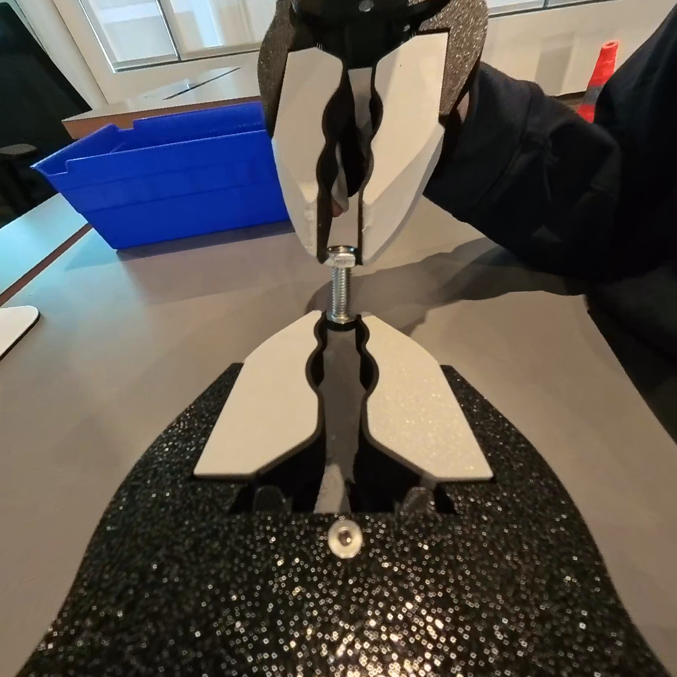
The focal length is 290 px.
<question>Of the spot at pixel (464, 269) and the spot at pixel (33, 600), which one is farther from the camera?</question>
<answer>the spot at pixel (464, 269)</answer>
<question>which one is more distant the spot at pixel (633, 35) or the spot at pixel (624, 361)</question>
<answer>the spot at pixel (633, 35)</answer>
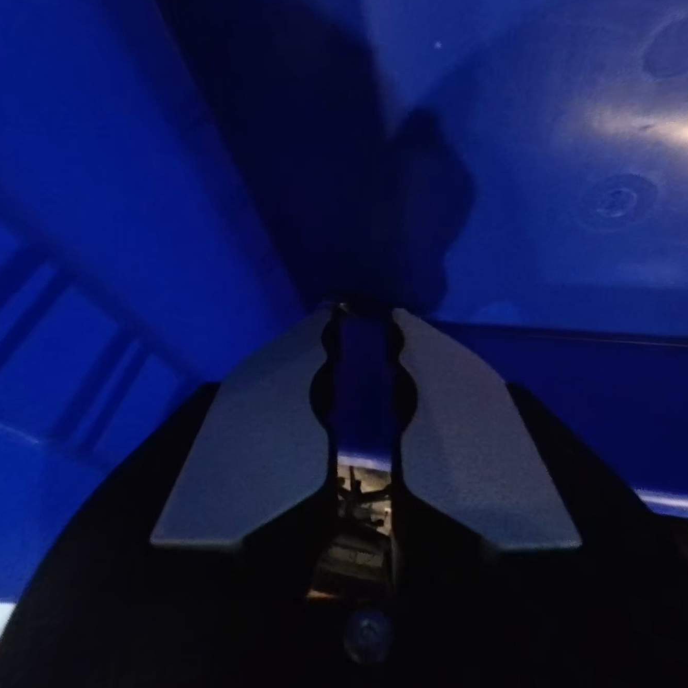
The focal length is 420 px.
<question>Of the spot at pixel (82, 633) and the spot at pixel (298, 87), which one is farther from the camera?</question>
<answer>the spot at pixel (298, 87)</answer>
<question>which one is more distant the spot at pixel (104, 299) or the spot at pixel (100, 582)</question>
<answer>the spot at pixel (104, 299)</answer>
